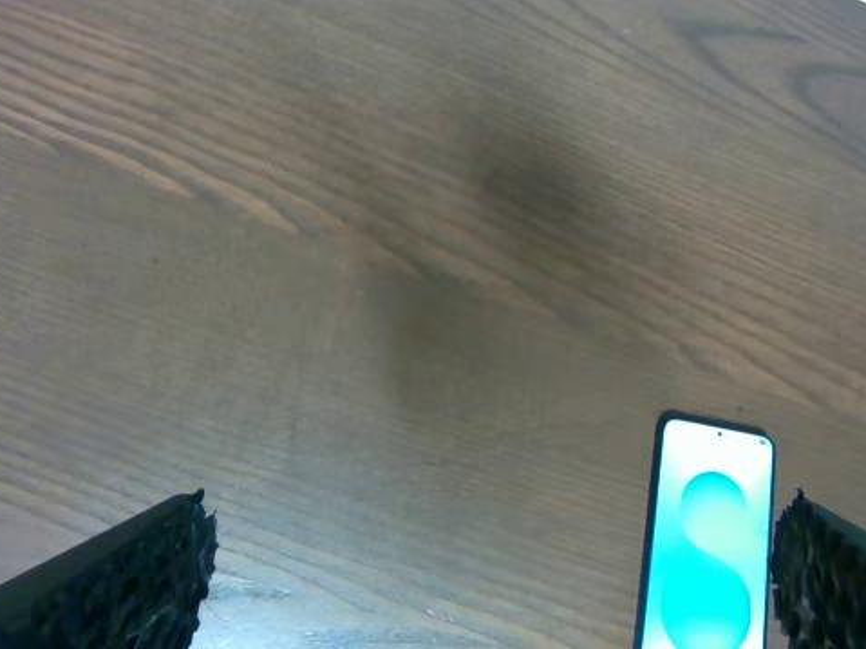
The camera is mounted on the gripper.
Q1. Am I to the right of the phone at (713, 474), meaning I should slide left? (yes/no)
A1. No

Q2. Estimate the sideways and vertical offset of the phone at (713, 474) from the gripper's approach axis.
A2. The alignment correction needed for the phone at (713, 474) in the gripper's own frame is 12.6 cm to the right and 15.8 cm down.

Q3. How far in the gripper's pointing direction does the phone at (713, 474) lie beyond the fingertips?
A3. The remaining forward travel before the fingers are even with the phone at (713, 474) is 19.9 cm.

